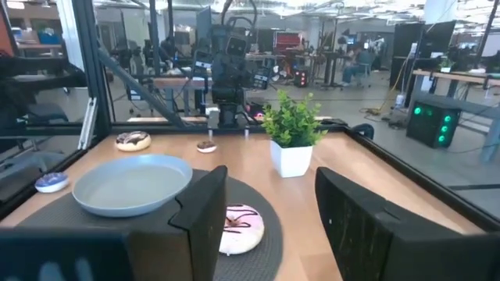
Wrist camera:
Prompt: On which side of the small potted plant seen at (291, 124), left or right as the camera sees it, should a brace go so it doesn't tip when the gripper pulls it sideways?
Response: left

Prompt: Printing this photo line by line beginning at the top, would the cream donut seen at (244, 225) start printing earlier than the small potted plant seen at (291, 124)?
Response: no

